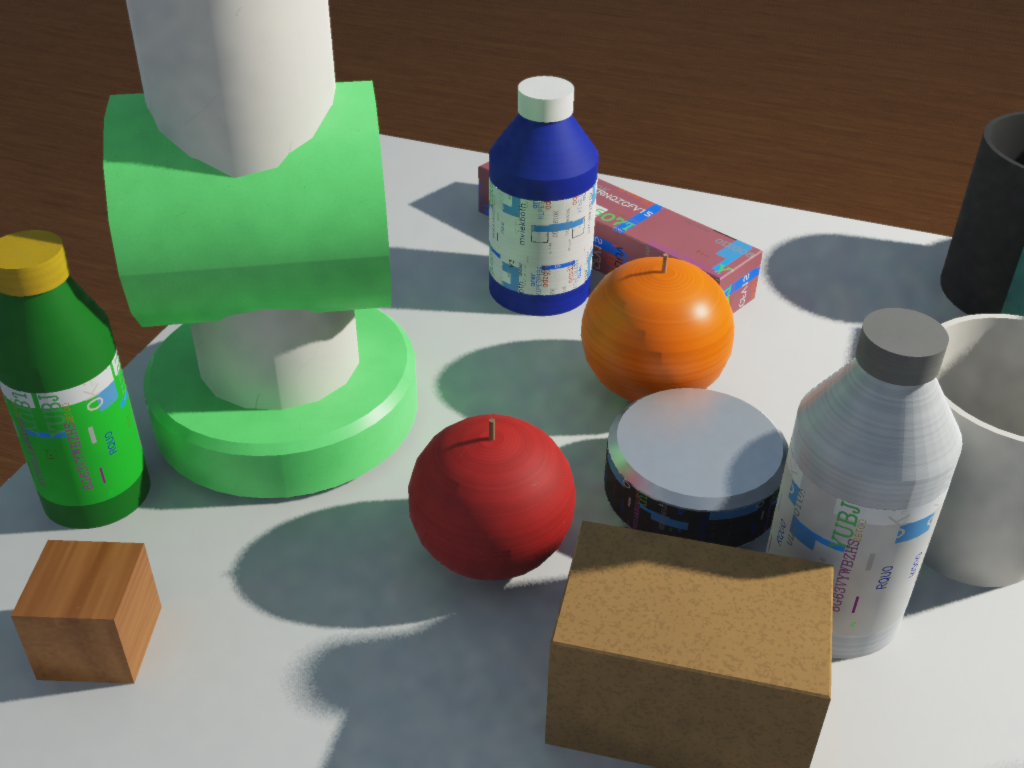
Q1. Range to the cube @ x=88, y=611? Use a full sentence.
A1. The range from the camera to the cube @ x=88, y=611 is 434 millimeters.

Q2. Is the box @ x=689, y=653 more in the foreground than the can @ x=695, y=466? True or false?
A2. true

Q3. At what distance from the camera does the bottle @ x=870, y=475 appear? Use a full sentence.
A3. The camera sees the bottle @ x=870, y=475 at a depth of 408 millimeters.

